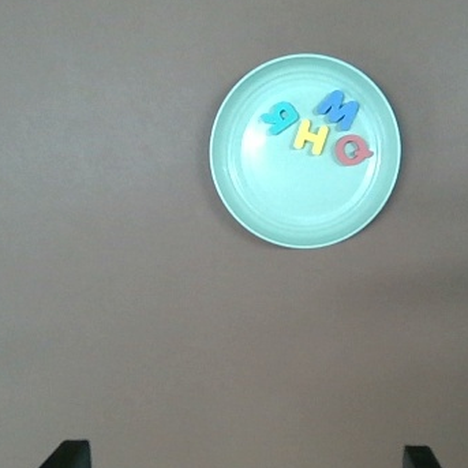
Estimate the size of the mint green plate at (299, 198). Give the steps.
True size ≈ 19.9 cm
Edges: (304, 55), (304, 247)
Size in the image = 247 - 55 = 192 px
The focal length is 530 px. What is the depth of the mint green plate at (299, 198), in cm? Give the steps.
Depth = focal length × true size / size in the image = 530 × 19.9 / 192 = 54.9 cm
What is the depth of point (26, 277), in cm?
61.2
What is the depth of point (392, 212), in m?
0.59
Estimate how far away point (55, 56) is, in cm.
56.1
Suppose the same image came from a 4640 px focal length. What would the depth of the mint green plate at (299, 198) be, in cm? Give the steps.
Depth = focal length × true size / size in the image = 4640 × 19.9 / 192 = 480.9 cm
